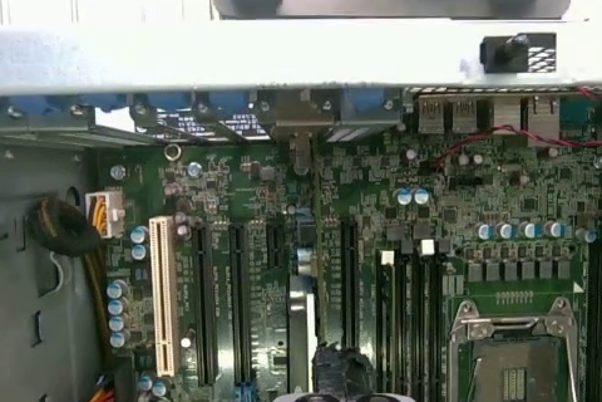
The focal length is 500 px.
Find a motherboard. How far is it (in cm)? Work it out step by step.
Pixel: (429, 243)
Endpoints: (107, 257), (588, 269)
Span in pixels = √((588 − 107)² + (269 − 257)²) = 481 px
True span ≈ 27.3 cm
Distance from the camera = focal length × true span / span in pixels = 500 × 27.3 / 481 = 28.4 cm
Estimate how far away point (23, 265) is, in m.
0.206
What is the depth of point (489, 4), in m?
0.284
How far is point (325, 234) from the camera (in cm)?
27.4
